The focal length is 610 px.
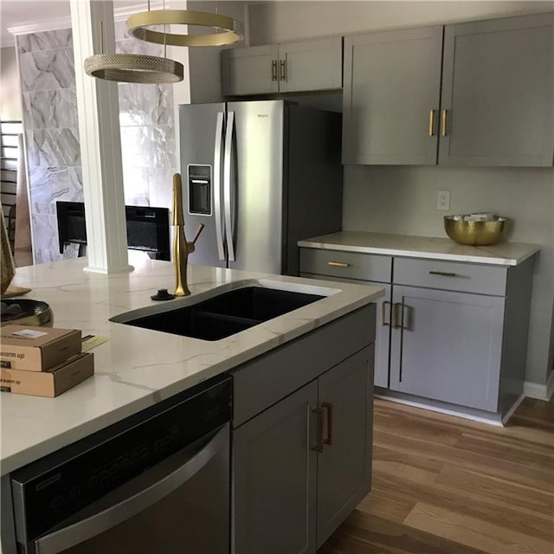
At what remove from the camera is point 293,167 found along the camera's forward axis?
11.4 feet

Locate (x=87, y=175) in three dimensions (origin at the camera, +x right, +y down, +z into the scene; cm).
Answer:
(-76, -41, 245)

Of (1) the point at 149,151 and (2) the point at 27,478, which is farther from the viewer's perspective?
(1) the point at 149,151

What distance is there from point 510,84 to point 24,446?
290 centimetres

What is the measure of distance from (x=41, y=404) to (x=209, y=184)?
2654 millimetres

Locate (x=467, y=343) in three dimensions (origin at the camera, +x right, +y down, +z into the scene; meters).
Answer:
(1.00, 0.35, 3.19)

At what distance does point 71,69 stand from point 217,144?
1.67m

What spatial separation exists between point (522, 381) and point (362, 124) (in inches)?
69.3

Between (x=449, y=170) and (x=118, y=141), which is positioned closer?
(x=118, y=141)

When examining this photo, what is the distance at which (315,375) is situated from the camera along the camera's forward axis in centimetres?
187

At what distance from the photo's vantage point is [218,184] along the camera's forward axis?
363 centimetres

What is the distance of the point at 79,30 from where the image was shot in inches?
92.2

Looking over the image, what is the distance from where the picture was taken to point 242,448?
1.58 m

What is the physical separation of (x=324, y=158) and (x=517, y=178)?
44.2 inches

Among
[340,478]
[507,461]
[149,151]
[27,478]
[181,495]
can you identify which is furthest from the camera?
[149,151]

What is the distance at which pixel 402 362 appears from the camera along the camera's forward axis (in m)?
3.39

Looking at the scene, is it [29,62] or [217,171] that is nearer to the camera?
[217,171]

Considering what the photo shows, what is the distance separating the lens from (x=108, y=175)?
245cm

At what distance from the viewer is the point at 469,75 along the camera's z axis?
3.16 metres

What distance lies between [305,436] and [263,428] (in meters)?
0.26

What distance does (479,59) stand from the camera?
3125mm

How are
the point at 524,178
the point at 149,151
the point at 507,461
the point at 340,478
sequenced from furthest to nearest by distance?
1. the point at 149,151
2. the point at 524,178
3. the point at 507,461
4. the point at 340,478

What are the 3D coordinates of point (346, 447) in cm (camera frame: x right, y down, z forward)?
(24, 60, 213)
